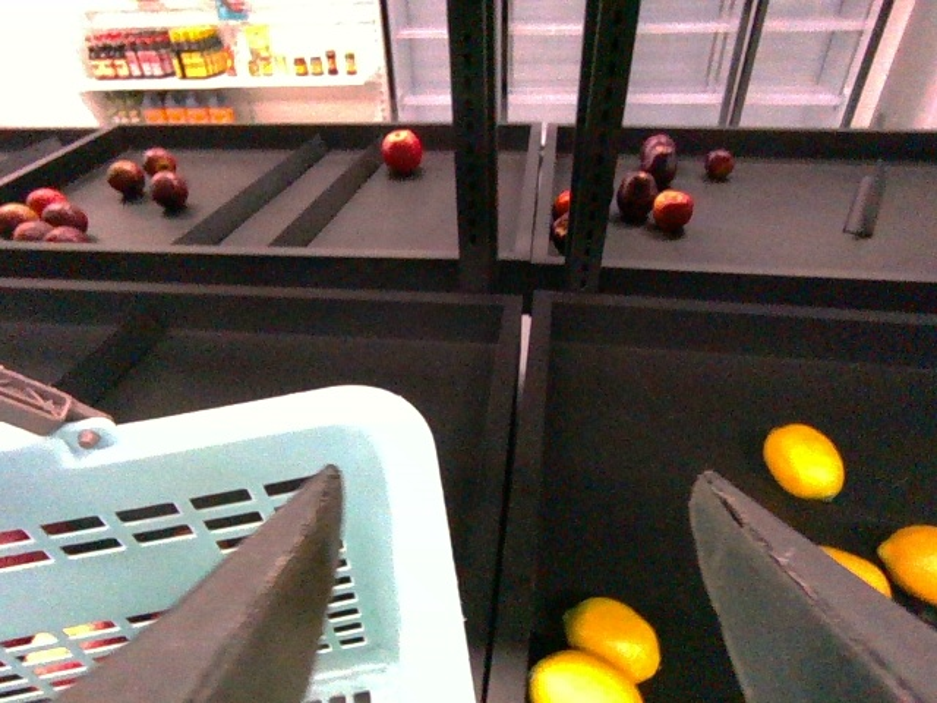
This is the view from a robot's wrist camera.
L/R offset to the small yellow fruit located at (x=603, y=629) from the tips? right 4.0 inches
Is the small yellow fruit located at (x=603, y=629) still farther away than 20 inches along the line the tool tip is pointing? no
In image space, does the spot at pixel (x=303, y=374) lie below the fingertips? no
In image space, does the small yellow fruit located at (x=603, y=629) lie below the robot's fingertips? yes
